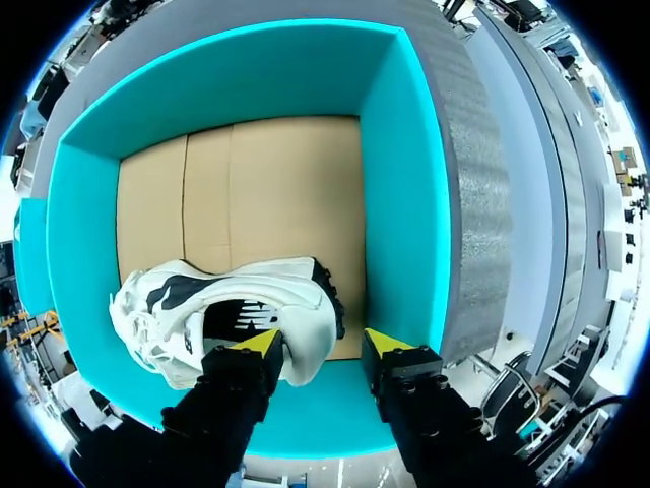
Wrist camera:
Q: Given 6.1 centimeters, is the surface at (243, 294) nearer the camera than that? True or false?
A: False
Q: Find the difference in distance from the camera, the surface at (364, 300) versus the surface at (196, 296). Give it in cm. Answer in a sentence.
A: It's 9.3 centimeters farther away.
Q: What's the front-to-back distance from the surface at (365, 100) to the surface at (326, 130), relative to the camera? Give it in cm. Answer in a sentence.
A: It's 3.6 centimeters deeper.
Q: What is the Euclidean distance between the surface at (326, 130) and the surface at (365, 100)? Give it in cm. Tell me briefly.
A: About 5.6 centimeters.
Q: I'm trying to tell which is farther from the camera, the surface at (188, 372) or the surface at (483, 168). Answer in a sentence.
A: The surface at (483, 168) is farther.
